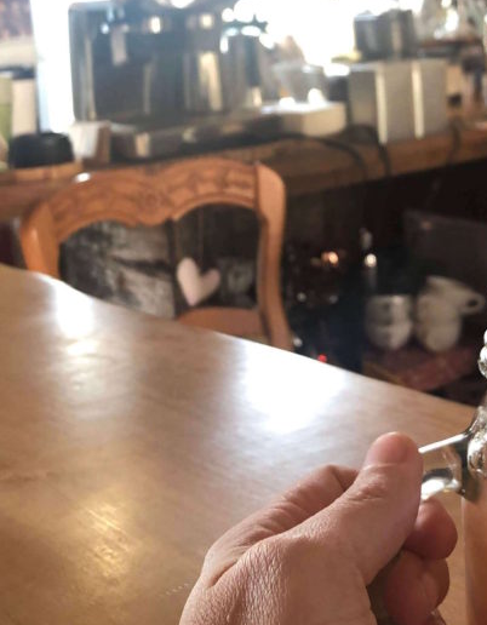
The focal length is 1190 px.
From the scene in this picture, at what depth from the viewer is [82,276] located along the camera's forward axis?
2.56 meters

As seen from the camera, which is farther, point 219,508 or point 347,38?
point 347,38

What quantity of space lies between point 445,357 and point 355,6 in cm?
107

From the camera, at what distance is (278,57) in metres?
3.01

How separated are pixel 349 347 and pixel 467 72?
82cm

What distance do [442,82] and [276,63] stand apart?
1.51 feet

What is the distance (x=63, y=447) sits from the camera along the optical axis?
811mm

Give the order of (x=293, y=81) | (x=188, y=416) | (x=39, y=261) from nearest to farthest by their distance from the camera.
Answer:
(x=188, y=416) < (x=39, y=261) < (x=293, y=81)

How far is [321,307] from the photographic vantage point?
2.75 metres

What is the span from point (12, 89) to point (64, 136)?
18cm

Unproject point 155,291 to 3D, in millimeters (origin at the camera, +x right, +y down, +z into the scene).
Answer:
(-174, -43, 2396)

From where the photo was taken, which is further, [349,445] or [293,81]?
[293,81]

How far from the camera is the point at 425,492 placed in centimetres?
47

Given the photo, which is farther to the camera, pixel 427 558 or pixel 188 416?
pixel 188 416

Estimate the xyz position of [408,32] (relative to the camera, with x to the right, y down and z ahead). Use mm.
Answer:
(408, -693, 2888)

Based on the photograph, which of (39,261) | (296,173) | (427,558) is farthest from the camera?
(296,173)

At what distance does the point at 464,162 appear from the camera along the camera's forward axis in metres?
2.94

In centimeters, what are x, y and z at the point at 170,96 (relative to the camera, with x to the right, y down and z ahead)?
(-17, -49, 268)

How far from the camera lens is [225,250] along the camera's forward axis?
2692mm

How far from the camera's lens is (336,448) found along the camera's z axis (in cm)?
75

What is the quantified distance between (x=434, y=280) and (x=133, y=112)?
0.79 m

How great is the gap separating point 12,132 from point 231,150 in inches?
17.1

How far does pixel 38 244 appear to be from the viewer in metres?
1.49
